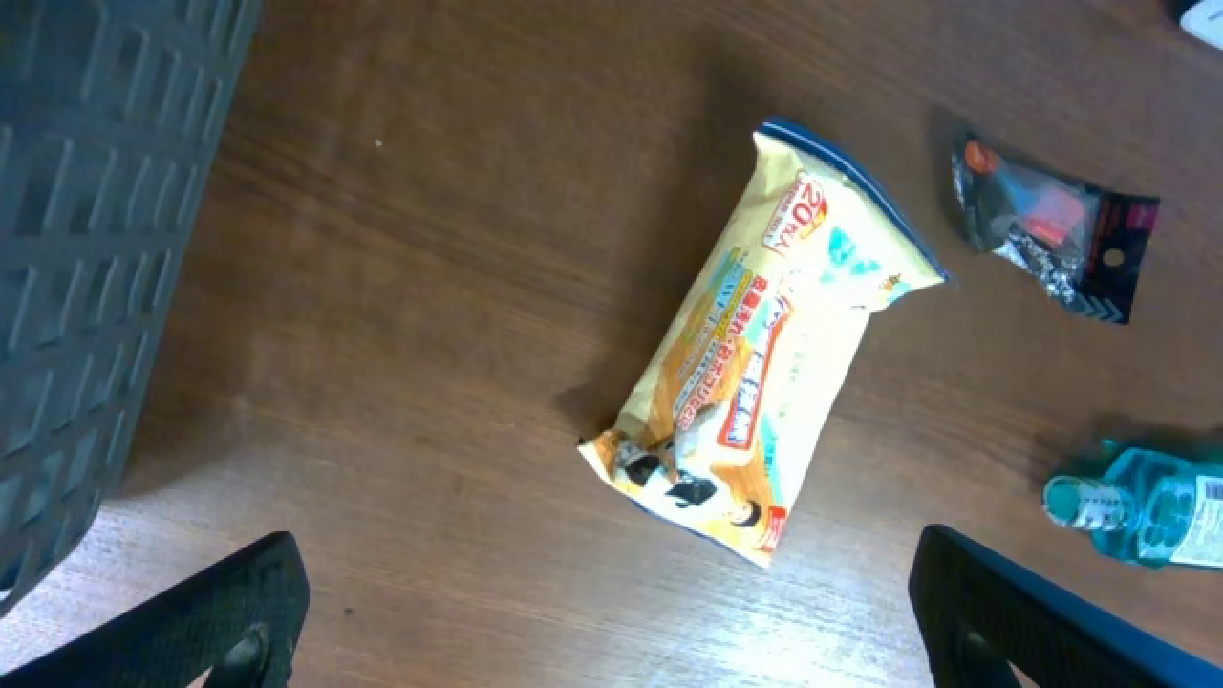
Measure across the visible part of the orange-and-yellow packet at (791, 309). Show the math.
Actual size ≈ 19.5 cm
Edges: (672, 521), (867, 174)
Apparent size = √((867 - 672)² + (521 - 174)²) = 398 px
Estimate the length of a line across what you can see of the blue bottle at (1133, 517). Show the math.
Actual size ≈ 7.0 cm
Edges: (1133, 448), (1133, 562)
Apparent size = 562 - 448 = 114 px
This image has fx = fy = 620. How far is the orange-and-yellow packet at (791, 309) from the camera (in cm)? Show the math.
Depth = focal length · actual size / apparent size = 620 · 19.5 / 398 = 30.4 cm
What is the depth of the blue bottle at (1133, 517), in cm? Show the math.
Depth = focal length · actual size / apparent size = 620 · 7.0 / 114 = 38.1 cm
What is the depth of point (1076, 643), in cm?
6.5
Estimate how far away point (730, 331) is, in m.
0.297
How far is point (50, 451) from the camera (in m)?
0.217
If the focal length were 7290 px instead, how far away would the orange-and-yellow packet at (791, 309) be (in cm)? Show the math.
Depth = focal length · actual size / apparent size = 7290 · 19.5 / 398 = 357.2 cm
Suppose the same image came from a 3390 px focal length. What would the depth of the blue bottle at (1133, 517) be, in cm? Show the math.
Depth = focal length · actual size / apparent size = 3390 · 7.0 / 114 = 208.2 cm
